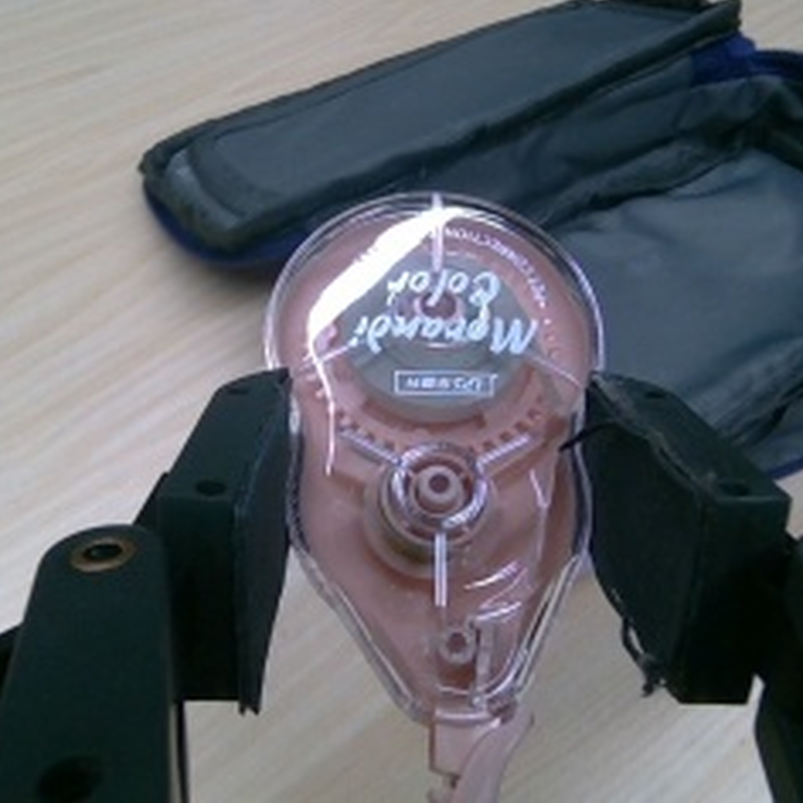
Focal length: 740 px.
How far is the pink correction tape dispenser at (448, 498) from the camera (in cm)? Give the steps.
Real size ≈ 3.6 cm
Edges: (294, 498), (583, 498)
Size in pixels = 583 − 294 = 289 px
Depth = focal length × real size ÷ size in pixels = 740 × 3.6 ÷ 289 = 9.2 cm
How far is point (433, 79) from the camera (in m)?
0.273
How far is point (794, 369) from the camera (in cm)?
20.8
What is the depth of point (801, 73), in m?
0.260
